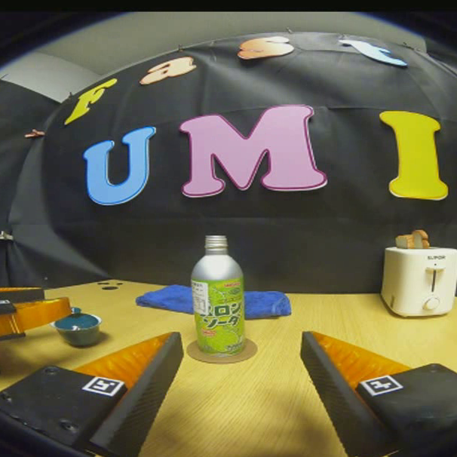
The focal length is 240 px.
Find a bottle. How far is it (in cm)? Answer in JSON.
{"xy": [219, 275], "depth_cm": 28.3}
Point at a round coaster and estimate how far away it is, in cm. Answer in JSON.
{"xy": [195, 353], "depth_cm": 31.4}
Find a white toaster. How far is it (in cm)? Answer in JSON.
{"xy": [419, 279], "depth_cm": 35.4}
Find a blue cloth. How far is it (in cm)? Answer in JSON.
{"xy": [265, 304], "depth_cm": 50.3}
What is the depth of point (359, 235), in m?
0.538
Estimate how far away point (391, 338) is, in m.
0.312
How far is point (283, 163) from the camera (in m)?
0.538
